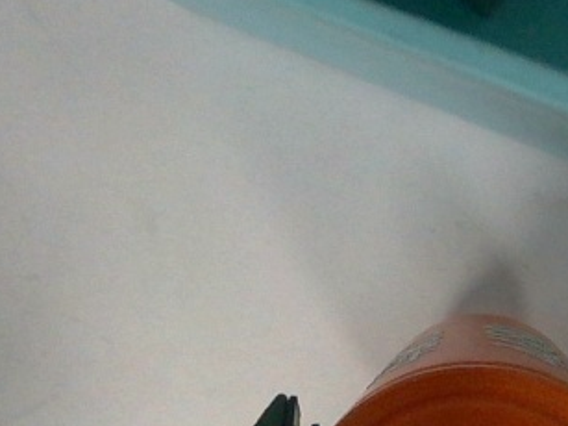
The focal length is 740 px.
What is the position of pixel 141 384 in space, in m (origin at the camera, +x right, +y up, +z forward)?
(-0.039, -0.047, 0.208)

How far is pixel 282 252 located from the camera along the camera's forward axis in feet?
0.647

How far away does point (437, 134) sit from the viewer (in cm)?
18.6

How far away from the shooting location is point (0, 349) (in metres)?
0.224

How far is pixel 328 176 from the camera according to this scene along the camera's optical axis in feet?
0.638

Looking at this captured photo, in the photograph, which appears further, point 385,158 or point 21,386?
point 21,386

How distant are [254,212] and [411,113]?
0.049m

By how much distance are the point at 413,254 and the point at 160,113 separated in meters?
0.081

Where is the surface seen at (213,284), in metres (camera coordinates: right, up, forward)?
(-0.019, -0.019, 0.203)

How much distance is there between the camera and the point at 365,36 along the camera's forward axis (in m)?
0.090

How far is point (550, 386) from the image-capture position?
0.245 feet

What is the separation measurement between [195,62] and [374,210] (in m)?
0.066

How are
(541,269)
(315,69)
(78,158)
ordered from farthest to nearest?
1. (78,158)
2. (315,69)
3. (541,269)

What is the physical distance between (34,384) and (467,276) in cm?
12.8

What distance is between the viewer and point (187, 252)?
0.676 ft

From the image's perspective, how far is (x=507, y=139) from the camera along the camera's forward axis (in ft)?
0.592

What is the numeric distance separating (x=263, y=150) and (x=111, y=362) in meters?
0.073

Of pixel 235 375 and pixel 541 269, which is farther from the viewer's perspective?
pixel 235 375

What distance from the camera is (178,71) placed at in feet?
0.692

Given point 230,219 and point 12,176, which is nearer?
point 230,219

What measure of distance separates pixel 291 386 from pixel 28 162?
101mm

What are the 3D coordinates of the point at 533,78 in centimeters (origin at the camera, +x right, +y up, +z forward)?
(2.9, 1.6, 8.3)

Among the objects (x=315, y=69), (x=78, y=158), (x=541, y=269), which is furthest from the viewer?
(x=78, y=158)
